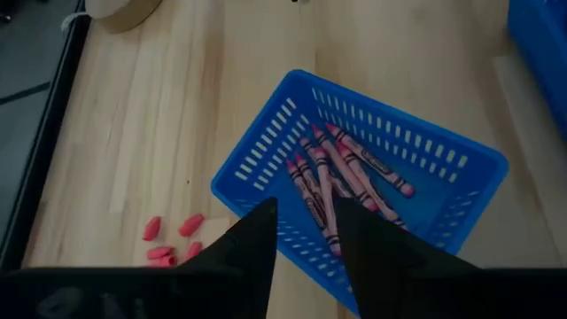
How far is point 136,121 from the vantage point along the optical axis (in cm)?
35.7

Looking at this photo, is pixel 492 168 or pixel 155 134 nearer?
pixel 492 168

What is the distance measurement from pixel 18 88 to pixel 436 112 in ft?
10.555

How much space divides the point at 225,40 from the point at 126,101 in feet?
0.518

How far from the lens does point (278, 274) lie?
23.0 cm

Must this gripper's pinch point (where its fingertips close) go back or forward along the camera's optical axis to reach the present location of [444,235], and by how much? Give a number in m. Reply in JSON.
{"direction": "forward", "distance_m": 0.054}

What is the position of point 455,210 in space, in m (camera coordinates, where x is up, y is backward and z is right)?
(-0.029, -0.173, 0.104)

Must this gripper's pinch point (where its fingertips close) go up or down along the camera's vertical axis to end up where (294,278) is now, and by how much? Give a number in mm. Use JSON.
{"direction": "down", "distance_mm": 72}

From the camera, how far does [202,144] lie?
30.4cm

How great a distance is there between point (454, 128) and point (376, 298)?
188 millimetres

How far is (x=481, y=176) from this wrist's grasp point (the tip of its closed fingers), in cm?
11.4

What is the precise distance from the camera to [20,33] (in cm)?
269.1

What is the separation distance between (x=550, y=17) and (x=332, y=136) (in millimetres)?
151

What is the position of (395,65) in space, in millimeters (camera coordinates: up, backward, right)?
(85, -252, 97)

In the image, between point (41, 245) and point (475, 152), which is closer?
point (475, 152)

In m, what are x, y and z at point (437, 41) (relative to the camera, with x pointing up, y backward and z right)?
(0.104, -0.245, 0.131)

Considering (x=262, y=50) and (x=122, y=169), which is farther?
(x=122, y=169)

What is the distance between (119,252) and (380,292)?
0.308 m

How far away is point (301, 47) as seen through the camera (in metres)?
0.298

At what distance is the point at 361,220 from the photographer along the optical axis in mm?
84

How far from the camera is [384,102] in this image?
0.245 metres

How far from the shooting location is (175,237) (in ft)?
0.914

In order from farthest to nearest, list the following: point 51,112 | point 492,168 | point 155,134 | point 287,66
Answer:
point 51,112 → point 155,134 → point 287,66 → point 492,168

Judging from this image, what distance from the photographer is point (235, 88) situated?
313mm

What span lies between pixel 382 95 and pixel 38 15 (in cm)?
365.2

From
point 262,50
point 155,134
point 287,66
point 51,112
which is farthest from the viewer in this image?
point 51,112

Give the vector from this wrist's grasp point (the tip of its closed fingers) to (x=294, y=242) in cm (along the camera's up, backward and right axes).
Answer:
(-3.6, -8.6, -0.4)
